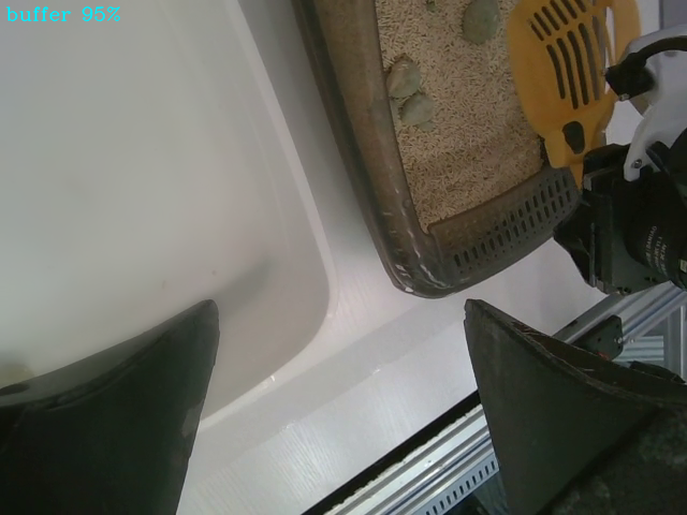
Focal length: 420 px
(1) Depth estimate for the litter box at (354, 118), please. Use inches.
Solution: 11.5
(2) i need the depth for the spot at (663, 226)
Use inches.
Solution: 9.2
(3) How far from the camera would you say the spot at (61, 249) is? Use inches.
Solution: 11.6
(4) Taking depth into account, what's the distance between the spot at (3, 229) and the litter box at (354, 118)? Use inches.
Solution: 9.8
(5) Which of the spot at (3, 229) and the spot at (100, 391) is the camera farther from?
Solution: spot at (3, 229)
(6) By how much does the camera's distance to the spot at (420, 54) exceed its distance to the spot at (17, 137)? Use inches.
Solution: 3.5
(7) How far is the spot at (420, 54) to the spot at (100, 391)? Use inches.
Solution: 14.2
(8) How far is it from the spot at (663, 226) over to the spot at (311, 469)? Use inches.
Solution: 15.2
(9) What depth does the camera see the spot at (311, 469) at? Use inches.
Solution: 17.4
